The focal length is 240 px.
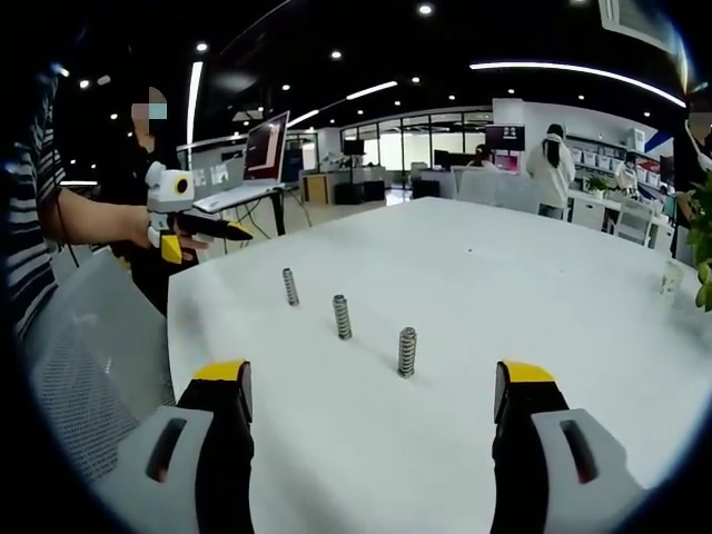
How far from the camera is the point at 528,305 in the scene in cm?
29.3

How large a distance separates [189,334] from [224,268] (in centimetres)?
25.8

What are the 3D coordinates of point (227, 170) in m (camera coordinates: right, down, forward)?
(-3.220, -2.174, 4.526)

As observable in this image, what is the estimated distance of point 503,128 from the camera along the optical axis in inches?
108.08

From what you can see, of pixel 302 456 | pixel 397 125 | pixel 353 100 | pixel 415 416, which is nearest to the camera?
pixel 302 456

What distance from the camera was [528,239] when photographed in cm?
56.0

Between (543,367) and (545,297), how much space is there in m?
0.16

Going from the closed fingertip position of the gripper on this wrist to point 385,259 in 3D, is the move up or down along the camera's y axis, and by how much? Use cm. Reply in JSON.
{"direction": "up", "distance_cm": 7.0}

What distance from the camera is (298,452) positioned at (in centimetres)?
14.0

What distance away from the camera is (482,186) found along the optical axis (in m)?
1.14

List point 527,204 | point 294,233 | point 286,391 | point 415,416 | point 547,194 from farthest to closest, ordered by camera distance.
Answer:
point 547,194 > point 527,204 > point 294,233 > point 286,391 > point 415,416

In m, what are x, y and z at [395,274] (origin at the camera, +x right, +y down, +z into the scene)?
(0.054, 0.019, 0.423)

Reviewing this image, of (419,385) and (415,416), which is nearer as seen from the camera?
(415,416)

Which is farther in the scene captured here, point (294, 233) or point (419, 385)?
point (294, 233)

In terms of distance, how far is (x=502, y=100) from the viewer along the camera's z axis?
3.51m

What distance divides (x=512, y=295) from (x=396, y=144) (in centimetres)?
598.2

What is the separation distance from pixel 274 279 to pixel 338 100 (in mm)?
5633

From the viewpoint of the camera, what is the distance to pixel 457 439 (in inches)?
5.55

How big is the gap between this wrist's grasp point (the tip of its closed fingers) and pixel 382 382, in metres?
0.10

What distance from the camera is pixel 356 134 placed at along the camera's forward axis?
542.8 centimetres

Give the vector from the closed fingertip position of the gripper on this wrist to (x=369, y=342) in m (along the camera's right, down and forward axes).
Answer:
(0.001, 0.030, 0.141)

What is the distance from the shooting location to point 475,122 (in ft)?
14.29

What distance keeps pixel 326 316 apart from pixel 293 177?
5736 mm

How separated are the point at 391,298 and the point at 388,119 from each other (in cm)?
617.9

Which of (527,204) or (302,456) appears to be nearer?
(302,456)

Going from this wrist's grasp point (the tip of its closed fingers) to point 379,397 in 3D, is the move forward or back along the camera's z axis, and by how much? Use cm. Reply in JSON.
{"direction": "forward", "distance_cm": 6.8}

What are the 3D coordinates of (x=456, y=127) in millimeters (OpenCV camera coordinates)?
(2179, -3257, 4653)
